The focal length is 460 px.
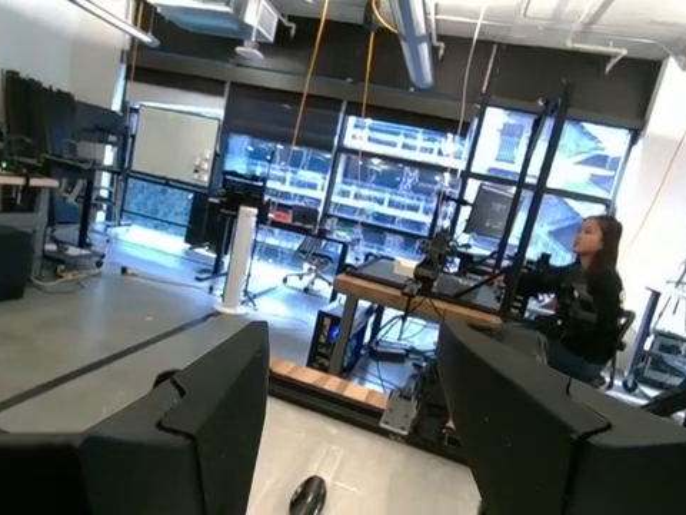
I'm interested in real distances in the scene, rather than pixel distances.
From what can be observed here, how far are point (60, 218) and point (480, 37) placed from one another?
4.489 metres

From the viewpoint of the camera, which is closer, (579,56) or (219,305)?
(219,305)

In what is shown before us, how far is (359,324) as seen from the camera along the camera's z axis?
2.668 metres

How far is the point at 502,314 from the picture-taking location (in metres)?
2.072

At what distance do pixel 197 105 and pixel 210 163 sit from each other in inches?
28.01

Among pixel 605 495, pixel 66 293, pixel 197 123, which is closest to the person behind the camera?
pixel 605 495

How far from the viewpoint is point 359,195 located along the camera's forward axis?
16.143ft

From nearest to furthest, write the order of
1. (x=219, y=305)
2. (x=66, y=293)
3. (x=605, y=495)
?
(x=605, y=495) < (x=66, y=293) < (x=219, y=305)

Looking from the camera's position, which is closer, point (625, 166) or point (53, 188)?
point (53, 188)

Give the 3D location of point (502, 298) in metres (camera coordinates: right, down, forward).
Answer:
(0.781, 0.203, 2.340)

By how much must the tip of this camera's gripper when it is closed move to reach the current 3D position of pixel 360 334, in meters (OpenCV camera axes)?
(0.099, 0.444, 2.708)

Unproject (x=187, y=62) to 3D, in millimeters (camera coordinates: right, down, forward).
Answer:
(-1770, -2218, 5155)

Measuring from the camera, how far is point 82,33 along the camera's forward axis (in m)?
4.542

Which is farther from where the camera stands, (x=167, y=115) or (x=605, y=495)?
(x=167, y=115)

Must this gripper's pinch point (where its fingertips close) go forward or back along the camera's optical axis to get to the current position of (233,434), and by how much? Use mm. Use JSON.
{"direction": "back", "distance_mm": 37}

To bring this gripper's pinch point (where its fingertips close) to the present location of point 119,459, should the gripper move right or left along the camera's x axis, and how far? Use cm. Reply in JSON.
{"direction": "left", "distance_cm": 2.2}

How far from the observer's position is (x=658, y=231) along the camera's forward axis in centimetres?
419.3

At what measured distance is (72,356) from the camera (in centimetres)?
244.1

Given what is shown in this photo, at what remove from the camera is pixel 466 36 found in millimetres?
4754

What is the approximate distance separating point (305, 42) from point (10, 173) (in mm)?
3235

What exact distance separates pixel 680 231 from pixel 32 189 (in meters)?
5.262

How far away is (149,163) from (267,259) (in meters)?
1.792

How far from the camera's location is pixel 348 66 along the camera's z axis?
16.184 ft

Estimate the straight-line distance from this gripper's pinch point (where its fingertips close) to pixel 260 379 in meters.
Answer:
0.027

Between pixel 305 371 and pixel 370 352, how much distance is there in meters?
2.073

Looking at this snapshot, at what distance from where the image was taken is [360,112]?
4.923 m

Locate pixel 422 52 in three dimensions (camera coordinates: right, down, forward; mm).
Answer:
(713, -1866, 4274)
